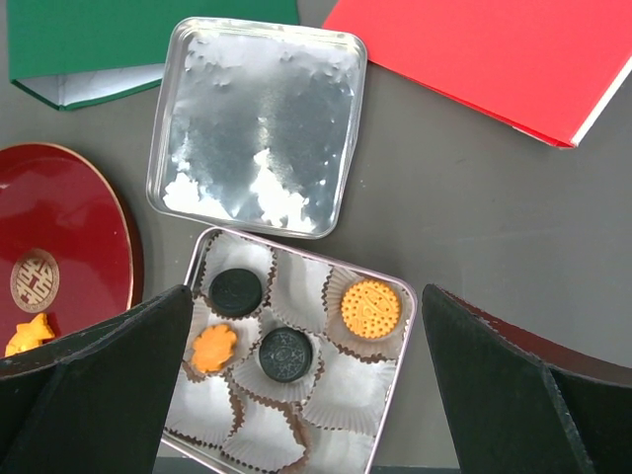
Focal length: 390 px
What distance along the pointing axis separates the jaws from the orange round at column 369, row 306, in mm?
78 millimetres

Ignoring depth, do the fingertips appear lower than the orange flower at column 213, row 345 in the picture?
Nope

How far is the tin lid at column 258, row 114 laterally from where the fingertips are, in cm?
Left by 4.8 centimetres

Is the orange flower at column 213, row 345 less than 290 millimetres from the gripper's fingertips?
Yep

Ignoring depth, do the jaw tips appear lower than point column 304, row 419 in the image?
Nope

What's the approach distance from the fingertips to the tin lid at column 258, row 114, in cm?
23.6 centimetres

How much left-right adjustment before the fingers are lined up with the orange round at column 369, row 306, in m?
Right by 0.047 metres

